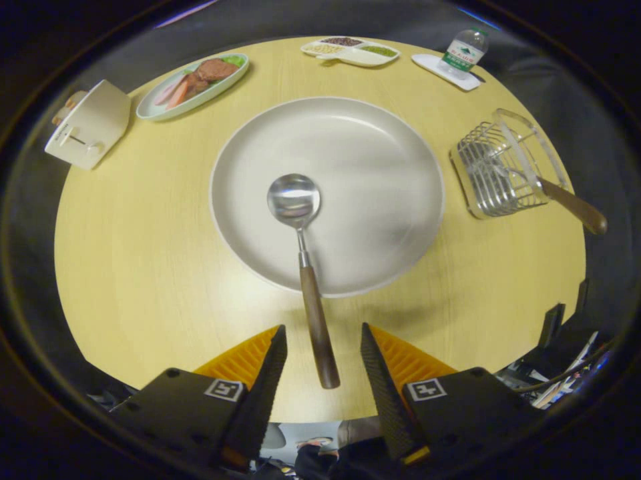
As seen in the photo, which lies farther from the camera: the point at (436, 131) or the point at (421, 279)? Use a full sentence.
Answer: Measured from the camera, the farther of the point at (436, 131) and the point at (421, 279) is the point at (436, 131).
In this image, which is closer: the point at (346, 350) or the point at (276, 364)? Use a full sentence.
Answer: Between the point at (276, 364) and the point at (346, 350), the nearer to the camera turns out to be the point at (276, 364).
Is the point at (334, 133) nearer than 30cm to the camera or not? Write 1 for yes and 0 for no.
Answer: 1
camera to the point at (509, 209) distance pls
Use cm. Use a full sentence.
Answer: The point at (509, 209) appears at a camera distance of 14.1cm.
